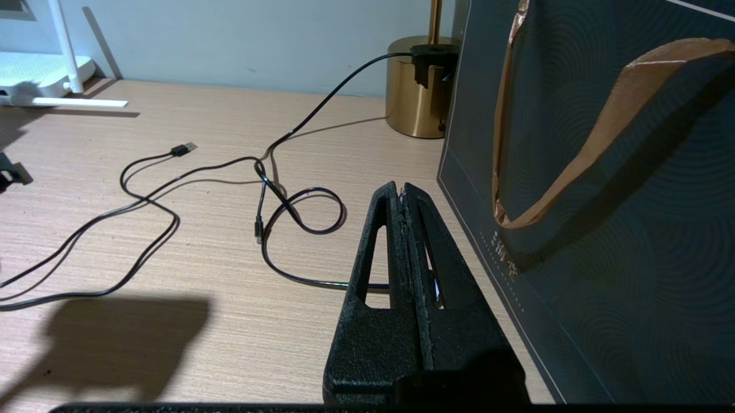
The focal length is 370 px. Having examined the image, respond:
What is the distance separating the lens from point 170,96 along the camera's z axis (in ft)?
2.05

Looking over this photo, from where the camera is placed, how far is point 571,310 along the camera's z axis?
254 millimetres

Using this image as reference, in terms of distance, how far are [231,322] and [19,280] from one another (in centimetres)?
22.1

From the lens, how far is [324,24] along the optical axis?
0.56 metres

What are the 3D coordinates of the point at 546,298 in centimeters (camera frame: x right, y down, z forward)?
(13.7, 6.9, 28.1)

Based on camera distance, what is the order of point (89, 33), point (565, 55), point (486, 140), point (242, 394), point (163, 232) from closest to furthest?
point (565, 55), point (242, 394), point (486, 140), point (163, 232), point (89, 33)

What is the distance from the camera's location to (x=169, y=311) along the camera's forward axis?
334 mm

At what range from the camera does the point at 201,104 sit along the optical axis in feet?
1.98

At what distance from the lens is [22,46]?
64.7 centimetres

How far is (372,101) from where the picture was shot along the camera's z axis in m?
0.63

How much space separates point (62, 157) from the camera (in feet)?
1.64

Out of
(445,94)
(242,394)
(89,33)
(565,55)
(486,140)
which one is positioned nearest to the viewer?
(565,55)

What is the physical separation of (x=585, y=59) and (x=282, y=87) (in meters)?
0.53

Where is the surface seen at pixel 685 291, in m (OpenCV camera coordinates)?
(0.149, 0.039, 0.170)

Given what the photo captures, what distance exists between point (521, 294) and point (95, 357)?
1.179ft

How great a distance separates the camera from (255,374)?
0.29m

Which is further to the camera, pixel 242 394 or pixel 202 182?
pixel 202 182

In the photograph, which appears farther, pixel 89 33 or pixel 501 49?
pixel 89 33

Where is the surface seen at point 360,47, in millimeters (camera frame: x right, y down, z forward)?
(-12, -254, 583)

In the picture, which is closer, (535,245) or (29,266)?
(535,245)

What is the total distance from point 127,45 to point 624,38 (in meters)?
0.72

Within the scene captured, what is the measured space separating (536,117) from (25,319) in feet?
1.50

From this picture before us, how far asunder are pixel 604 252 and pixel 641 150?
6.4 cm
